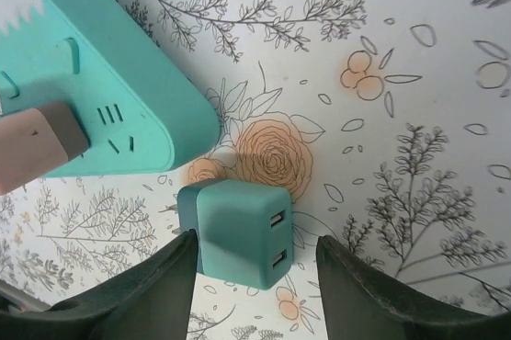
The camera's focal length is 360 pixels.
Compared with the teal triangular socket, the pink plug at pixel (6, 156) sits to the left in the photo.
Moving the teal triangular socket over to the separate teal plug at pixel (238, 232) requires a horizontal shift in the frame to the right.
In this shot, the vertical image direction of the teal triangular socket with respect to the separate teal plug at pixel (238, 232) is up.
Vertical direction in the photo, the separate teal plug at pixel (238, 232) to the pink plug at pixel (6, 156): up.
